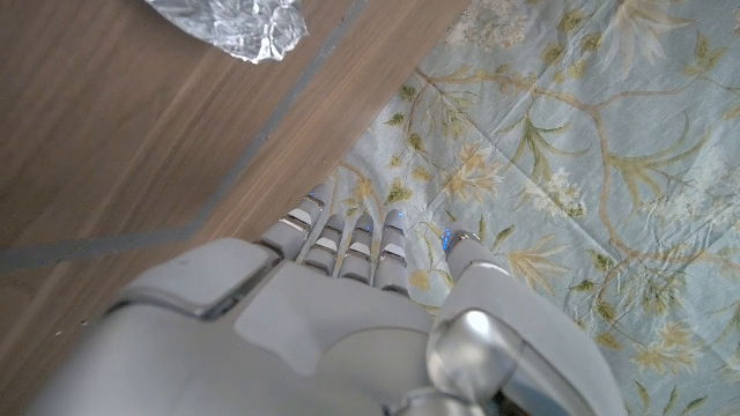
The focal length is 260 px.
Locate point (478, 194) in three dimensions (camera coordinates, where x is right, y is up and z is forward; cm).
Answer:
(18.0, 3.6, 44.8)

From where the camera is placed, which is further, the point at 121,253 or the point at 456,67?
the point at 456,67

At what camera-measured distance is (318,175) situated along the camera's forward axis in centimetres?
43.1

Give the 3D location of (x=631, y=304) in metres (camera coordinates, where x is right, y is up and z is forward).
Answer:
(0.429, -0.135, 0.428)

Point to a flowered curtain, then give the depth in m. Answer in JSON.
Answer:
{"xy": [578, 173], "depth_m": 0.414}

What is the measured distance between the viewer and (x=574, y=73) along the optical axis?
40.0cm

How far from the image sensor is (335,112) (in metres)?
0.321

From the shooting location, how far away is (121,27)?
0.108 meters

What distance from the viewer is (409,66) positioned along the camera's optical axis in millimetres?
419

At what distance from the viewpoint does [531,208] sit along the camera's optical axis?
435mm

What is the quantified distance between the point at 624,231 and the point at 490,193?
21.2 cm

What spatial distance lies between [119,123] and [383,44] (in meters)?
0.258

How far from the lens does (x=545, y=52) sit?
0.407m

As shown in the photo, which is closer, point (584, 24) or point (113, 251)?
point (113, 251)

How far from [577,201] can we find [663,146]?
128mm

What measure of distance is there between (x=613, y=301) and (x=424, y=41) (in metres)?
0.503

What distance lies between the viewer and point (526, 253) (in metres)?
0.449

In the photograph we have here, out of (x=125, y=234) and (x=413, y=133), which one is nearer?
(x=125, y=234)
